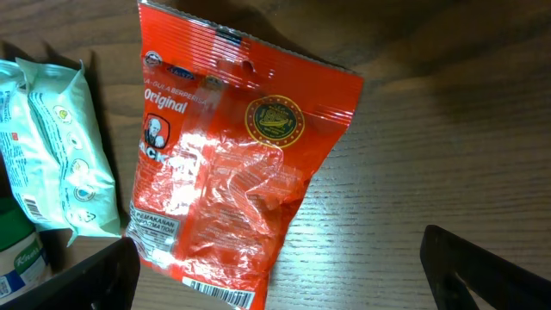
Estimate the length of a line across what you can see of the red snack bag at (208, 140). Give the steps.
Actual size ~ 14.0 cm
Edges: (150, 265), (256, 38)
Apparent size = sqrt((256 - 150)**2 + (265 - 38)**2) = 251 px
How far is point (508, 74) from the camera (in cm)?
12.6
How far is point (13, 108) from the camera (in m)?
0.176
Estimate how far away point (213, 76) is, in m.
0.138
